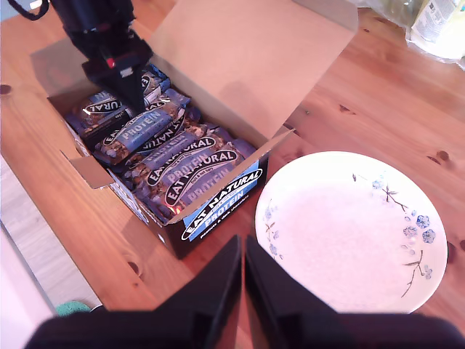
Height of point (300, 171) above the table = 3 cm.
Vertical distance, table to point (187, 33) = 11 cm.
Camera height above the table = 35 cm.
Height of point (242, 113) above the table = 9 cm.
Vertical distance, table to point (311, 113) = 0 cm.
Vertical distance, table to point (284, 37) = 14 cm.
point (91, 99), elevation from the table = 7 cm.
